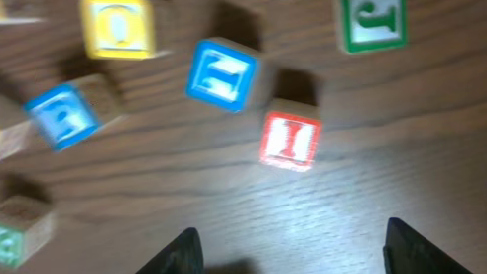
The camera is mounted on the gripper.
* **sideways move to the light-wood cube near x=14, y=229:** left 17.4 centimeters
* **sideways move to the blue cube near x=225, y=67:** left 3.1 centimeters
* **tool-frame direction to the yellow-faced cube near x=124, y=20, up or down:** up
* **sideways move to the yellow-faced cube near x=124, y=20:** left 8.0 centimeters
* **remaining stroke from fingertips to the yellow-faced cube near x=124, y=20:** 9.4 centimeters
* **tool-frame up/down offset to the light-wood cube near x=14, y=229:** down 6.9 centimeters
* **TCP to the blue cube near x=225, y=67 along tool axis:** 9.0 centimeters
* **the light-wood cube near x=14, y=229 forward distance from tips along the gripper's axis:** 8.7 centimeters
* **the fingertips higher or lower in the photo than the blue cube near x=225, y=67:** lower
